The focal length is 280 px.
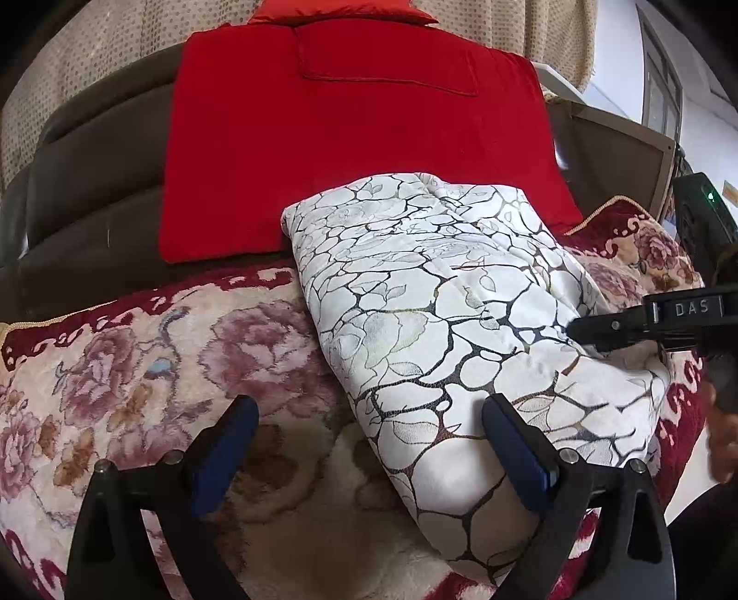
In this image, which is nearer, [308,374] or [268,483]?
[268,483]

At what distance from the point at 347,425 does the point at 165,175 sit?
436 millimetres

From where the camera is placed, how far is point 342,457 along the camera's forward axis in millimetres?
156

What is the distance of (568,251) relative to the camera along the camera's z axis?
437 mm

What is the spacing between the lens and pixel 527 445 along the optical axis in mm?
70

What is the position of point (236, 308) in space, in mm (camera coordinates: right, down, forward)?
(-129, 7, 256)

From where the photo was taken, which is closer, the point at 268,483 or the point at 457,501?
the point at 457,501

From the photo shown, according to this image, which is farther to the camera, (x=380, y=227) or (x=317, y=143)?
(x=317, y=143)

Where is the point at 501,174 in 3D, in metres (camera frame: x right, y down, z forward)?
(0.266, -0.257, 0.491)

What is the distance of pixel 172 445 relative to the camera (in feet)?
0.445

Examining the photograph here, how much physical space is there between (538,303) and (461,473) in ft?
0.369

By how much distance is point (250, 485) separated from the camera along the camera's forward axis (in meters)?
0.130

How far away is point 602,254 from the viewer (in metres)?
0.487

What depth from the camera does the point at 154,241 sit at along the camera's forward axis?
32.9cm

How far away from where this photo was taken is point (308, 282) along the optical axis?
22.7 centimetres

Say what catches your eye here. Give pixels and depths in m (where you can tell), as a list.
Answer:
- floral blanket (138, 370): 0.192 m
- folded white garment (443, 314): 0.147 m
- beige dotted curtain (92, 60)
- red cloth (360, 139): 0.417 m

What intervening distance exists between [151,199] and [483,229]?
46.2cm

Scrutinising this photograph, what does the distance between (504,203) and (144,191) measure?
0.518 metres
